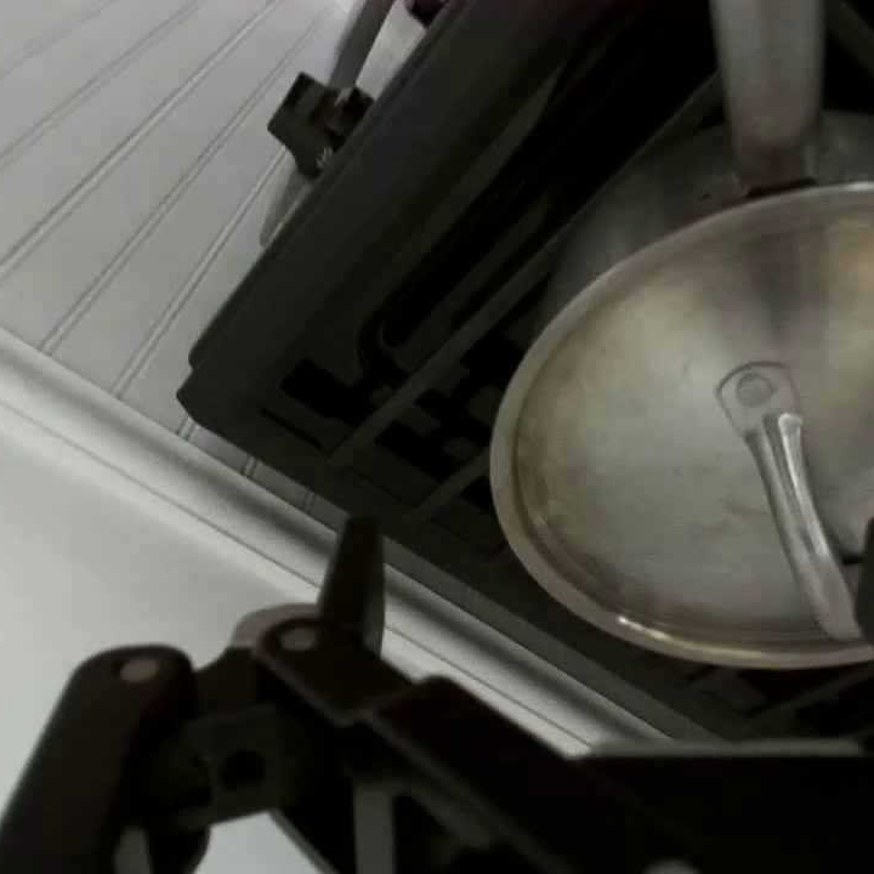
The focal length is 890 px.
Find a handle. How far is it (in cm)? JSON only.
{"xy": [771, 38], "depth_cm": 19.2}
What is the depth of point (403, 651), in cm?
52.5
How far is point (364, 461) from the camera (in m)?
0.42
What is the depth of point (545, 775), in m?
0.08
